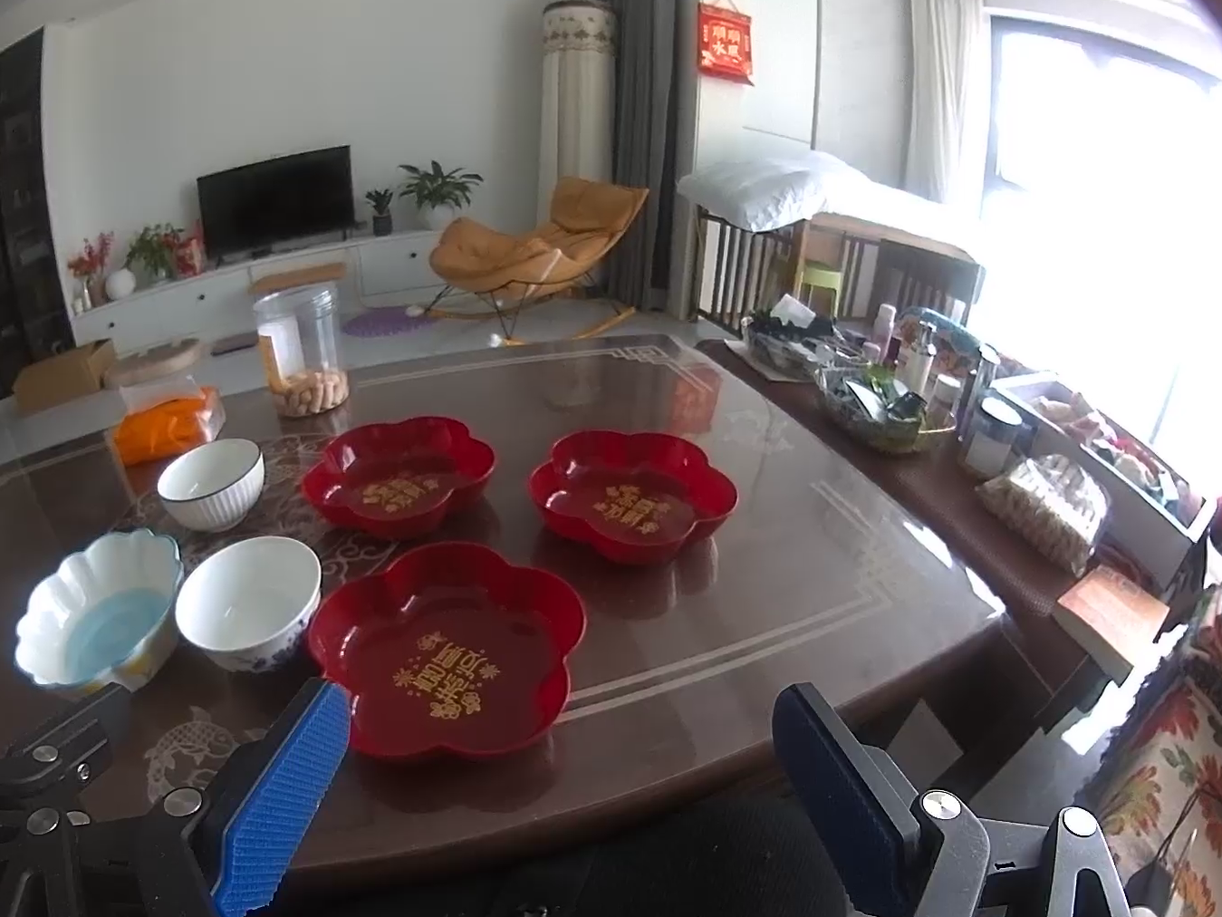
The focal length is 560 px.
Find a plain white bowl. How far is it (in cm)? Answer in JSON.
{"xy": [248, 603], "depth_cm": 37.3}
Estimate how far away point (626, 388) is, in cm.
73.5
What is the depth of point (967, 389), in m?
0.779
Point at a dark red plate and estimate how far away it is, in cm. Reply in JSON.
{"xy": [450, 648], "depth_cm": 37.6}
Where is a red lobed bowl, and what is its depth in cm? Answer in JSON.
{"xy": [389, 480], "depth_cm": 53.8}
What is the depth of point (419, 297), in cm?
270.0
